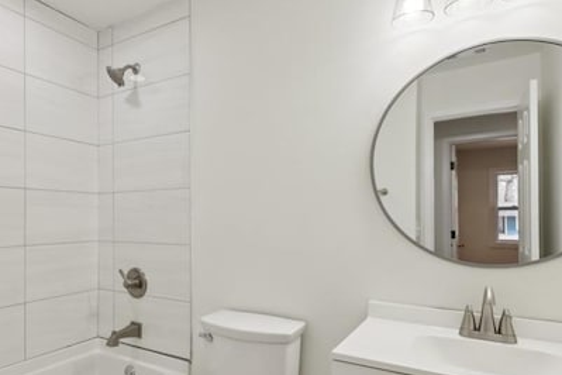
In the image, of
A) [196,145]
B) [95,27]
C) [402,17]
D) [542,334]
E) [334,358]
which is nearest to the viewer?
[334,358]

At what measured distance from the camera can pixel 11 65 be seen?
1816mm

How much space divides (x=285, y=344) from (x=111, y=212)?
129 cm

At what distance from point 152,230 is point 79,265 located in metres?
0.51

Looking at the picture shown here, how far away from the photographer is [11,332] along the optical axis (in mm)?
1663

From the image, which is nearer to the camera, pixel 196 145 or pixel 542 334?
pixel 542 334

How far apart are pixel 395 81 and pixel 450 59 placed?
184mm

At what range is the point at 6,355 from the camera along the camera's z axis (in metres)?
1.62

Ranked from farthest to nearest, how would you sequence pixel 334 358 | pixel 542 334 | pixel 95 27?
pixel 95 27
pixel 542 334
pixel 334 358

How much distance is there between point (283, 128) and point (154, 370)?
4.40 ft

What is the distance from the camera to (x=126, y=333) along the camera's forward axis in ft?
6.22

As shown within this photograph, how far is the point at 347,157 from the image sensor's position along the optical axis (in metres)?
1.57

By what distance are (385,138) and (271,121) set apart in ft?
1.62

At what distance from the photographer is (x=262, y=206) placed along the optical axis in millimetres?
1702

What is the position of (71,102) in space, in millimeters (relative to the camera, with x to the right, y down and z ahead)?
(-1164, -464, 2090)

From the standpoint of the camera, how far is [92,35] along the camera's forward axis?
2268 millimetres

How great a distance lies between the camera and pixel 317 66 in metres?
1.66

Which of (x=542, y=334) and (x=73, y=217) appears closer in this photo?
(x=542, y=334)

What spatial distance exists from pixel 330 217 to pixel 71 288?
58.2 inches

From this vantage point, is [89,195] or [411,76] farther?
[89,195]

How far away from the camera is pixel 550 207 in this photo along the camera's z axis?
130 cm

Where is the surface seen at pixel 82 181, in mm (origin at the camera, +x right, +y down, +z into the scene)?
(-1133, -32, 2108)

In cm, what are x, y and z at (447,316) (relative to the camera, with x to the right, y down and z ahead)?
(57, 45, 134)
